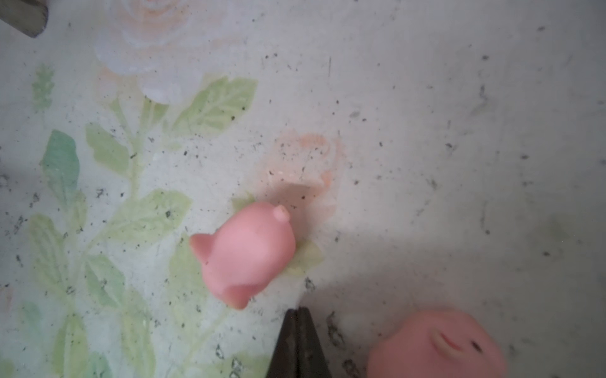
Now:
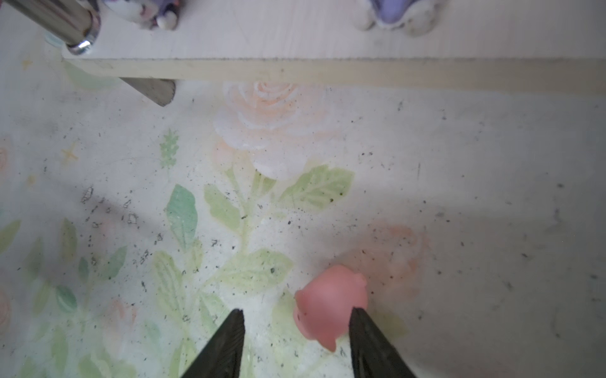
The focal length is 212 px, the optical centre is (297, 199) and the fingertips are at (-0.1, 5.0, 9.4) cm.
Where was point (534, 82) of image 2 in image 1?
out of view
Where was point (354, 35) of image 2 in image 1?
out of view
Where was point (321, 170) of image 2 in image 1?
[220, 84]
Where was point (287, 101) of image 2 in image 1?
[178, 8]
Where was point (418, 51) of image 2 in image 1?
out of view
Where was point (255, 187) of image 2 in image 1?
[145, 118]
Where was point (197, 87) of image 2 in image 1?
[73, 7]
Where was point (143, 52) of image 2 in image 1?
out of view
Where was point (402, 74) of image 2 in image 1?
out of view
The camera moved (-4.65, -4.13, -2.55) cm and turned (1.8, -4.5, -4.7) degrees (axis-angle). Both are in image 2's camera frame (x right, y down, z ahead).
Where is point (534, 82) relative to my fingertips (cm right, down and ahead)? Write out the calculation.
Same point in image 1: out of view, so can't triangulate
Depth by eye ≈ 7.5 cm
Right of the camera ≈ 8.3 cm
Down from the camera ≈ -3.9 cm
From the fingertips = (right, down, depth) - fingertips = (8.3, -3.9, 7.5) - (-0.1, 5.0, 9.4) = (8.4, -8.9, -1.9) cm
Is that point where the fingertips would close? no
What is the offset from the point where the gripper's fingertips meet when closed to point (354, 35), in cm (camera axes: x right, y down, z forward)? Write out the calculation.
Same point in image 1: out of view, so can't triangulate
Depth by eye ≈ 8.8 cm
Right of the camera ≈ 2.4 cm
Down from the camera ≈ -6.4 cm
From the fingertips = (right, down, depth) - fingertips = (2.4, -6.4, 8.8) - (-0.1, 5.0, 9.4) = (2.5, -11.4, -0.6) cm
Is that point where the fingertips would close? no
